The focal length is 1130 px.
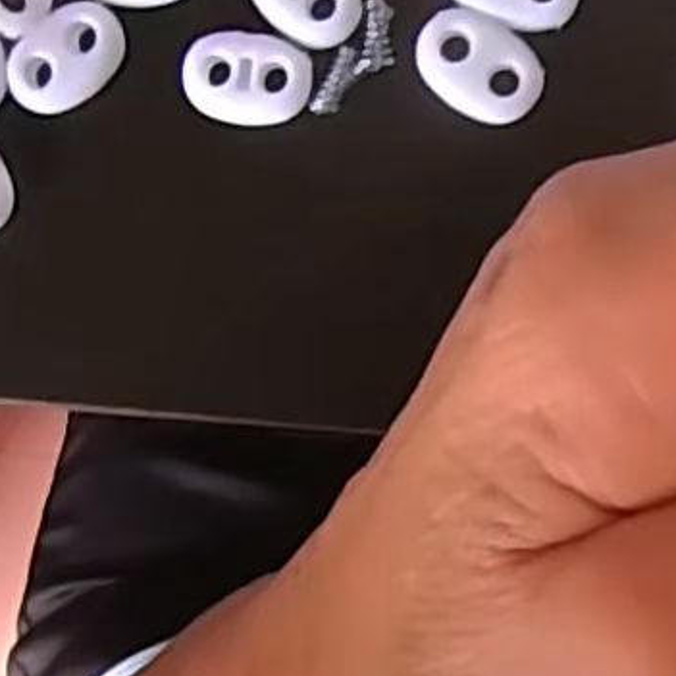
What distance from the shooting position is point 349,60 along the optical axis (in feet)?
0.655

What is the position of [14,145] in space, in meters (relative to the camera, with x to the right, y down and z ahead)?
(-0.060, -0.036, 0.212)

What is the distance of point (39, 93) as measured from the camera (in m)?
0.206

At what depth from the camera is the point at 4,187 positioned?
0.209m

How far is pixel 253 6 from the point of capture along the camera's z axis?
19.9cm

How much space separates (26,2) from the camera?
8.18 inches

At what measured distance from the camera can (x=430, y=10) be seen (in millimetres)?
196

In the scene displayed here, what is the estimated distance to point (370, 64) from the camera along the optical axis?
0.199m

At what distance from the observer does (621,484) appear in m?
0.102

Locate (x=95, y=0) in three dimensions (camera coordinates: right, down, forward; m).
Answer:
(-0.043, -0.061, 0.205)

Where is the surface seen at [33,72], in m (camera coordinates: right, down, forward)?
(-0.055, -0.048, 0.206)

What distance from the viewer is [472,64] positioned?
193 mm
